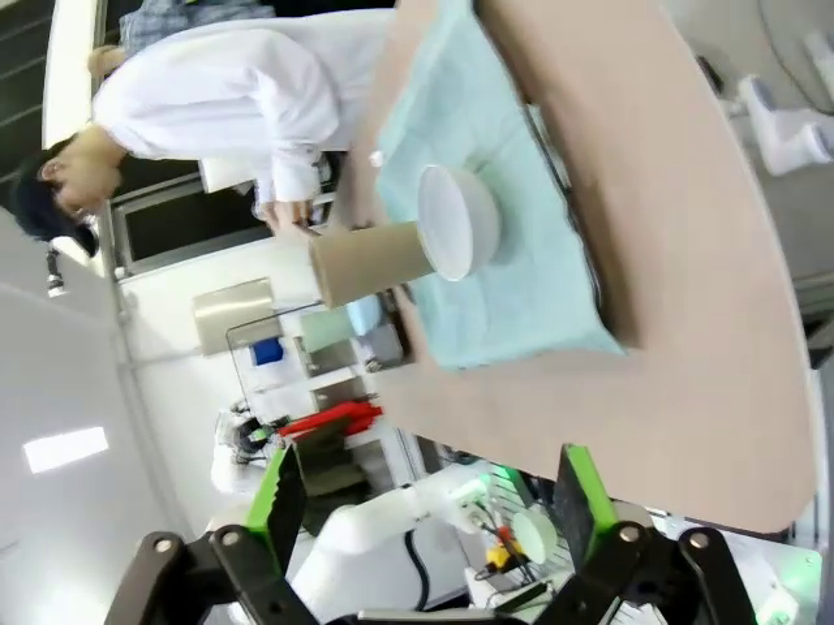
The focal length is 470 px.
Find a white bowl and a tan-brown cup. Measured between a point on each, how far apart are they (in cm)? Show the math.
White bowl: pixel (447, 241), depth ≈ 48.2 cm
Tan-brown cup: pixel (357, 263), depth ≈ 51.5 cm
Offset across the image ≈ 9.9 cm
Depth offset = 51.5 - 48.2 = 3.3 cm
Straight-line distance = sqrt(offset across the image^2 + depth offset^2) = sqrt(9.9^2 + 3.3^2) = 10.4 cm
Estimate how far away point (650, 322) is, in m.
0.308
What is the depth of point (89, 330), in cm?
342.7
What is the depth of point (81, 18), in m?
2.959
